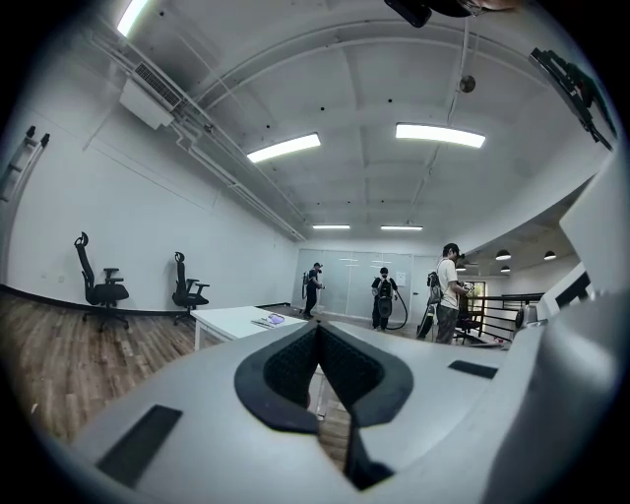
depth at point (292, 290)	5.64 m.
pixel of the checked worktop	Not in frame.
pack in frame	Yes.
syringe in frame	No.
